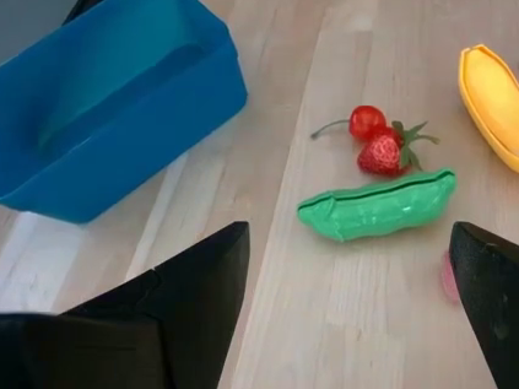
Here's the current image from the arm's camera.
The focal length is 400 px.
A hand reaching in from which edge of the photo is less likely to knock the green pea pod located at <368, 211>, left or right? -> Left
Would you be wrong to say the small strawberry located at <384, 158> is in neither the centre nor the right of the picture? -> Yes
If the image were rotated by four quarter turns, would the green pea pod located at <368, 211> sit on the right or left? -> Right
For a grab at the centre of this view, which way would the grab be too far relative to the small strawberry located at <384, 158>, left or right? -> Left
